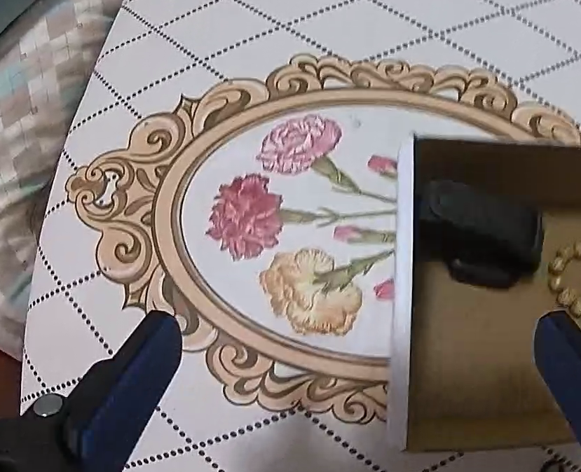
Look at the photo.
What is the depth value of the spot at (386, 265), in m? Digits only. 0.218
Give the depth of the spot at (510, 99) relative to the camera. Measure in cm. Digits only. 23.0
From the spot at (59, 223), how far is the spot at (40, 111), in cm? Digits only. 11.7
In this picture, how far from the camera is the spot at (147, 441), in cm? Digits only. 21.5
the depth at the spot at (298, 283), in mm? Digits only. 224
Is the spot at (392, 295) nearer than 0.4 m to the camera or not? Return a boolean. True
